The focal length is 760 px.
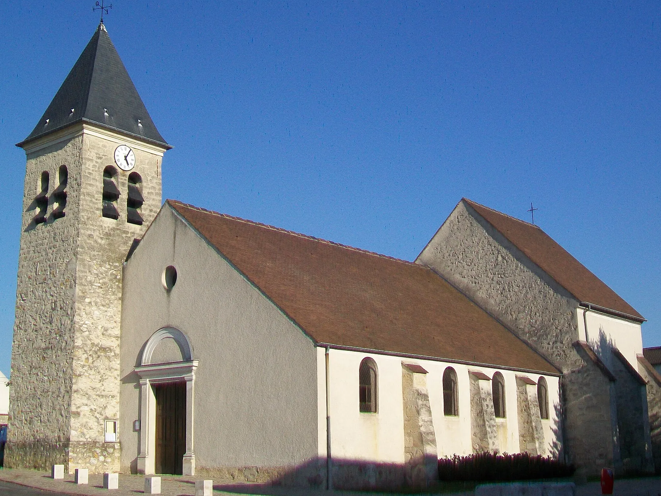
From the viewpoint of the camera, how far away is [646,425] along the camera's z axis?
2837 centimetres

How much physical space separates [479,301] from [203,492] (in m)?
18.0

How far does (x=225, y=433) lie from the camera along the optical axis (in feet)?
65.4

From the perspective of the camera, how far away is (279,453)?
61.4 feet

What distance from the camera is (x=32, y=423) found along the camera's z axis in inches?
906

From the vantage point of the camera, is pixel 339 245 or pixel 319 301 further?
pixel 339 245

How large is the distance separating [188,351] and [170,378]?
41.1 inches

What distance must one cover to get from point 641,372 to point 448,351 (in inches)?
517

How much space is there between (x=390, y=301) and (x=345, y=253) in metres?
3.36

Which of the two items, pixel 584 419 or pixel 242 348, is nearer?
pixel 242 348

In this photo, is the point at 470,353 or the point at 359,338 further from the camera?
the point at 470,353

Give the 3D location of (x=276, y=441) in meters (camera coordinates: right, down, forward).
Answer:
(-1.34, 4.80, 18.82)

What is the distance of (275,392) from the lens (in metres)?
19.1

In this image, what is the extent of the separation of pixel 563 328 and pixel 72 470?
59.3 ft

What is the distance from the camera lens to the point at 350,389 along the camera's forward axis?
1948cm

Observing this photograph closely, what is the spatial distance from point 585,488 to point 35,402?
53.4 ft

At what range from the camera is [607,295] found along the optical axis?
111 feet

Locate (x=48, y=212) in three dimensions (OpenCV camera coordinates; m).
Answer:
(-9.01, -1.12, 24.18)

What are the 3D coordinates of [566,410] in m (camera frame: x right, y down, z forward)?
(8.81, 6.07, 28.51)

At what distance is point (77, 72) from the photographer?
25.7m

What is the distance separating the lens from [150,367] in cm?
2229
